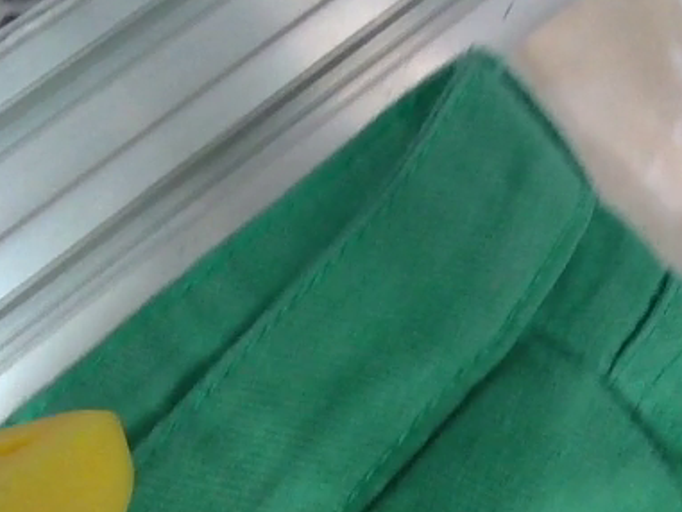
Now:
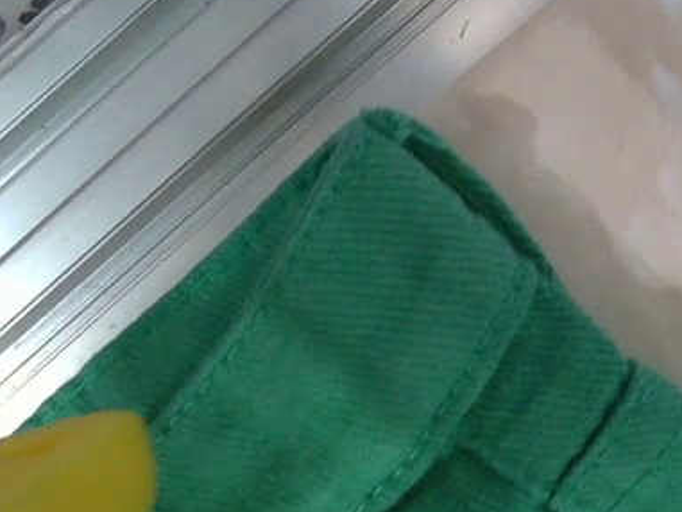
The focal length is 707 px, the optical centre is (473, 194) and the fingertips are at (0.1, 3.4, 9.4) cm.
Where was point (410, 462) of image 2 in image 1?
[499, 339]
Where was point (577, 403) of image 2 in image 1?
[629, 295]
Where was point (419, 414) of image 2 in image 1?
[507, 299]
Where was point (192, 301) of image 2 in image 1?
[297, 209]
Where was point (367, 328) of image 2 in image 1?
[473, 223]
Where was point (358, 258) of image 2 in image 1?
[470, 166]
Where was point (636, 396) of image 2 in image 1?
[673, 292]
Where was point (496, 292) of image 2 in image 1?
[568, 203]
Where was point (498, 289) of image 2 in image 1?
[569, 201]
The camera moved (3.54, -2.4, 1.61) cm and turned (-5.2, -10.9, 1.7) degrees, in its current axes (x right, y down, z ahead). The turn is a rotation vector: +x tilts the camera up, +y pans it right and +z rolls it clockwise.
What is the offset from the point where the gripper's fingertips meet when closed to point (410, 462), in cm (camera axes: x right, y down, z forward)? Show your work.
In image 1: (499, 339)
Lens distortion: small
Corrected for the turn = (499, 339) rotated by (5.2, 10.9, -1.7) degrees = (638, 273)
Shift in x = 638 - 410 = 228 px
Pixels from centre = 638 - 473 = 165 px
Depth = (focal length * move right - pixels from centre * move ahead) / shift = (707 * 3.54 - 165 * 1.61) / 228 = (2502.78 - 265.65) / 228 = 2237.13 / 228 = 9.8 cm
Right of the camera = (x - centre x) * depth / focal length = (410 - 473) * 9.8 / 707 = -0.9 cm
Down from the camera = (y - centre y) * depth / focal length = (462 - 194) * 9.8 / 707 = 3.7 cm
From the fingertips = (right, down, depth) - fingertips = (-0.9, 3.7, 9.8) - (0.1, 3.4, 9.4) = (-1.0, 0.3, 0.4) cm
Between the fingers? yes
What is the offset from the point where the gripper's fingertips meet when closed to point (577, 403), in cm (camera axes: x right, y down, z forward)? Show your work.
In image 1: (629, 295)
Lens distortion: small
Corrected for the turn = (629, 295) rotated by (5.2, 10.9, -1.7) degrees = (778, 227)
Shift in x = 778 - 577 = 201 px
Pixels from centre = 778 - 473 = 305 px
Depth = (focal length * move right - pixels from centre * move ahead) / shift = (707 * 3.54 - 305 * 1.61) / 201 = (2502.78 - 491.05) / 201 = 2011.73 / 201 = 10.0 cm
Right of the camera = (x - centre x) * depth / focal length = (577 - 473) * 10.0 / 707 = 1.5 cm
Down from the camera = (y - centre y) * depth / focal length = (403 - 194) * 10.0 / 707 = 3.0 cm
From the fingertips = (right, down, depth) - fingertips = (1.5, 3.0, 10.0) - (0.1, 3.4, 9.4) = (1.4, -0.4, 0.6) cm
Between the fingers? maybe
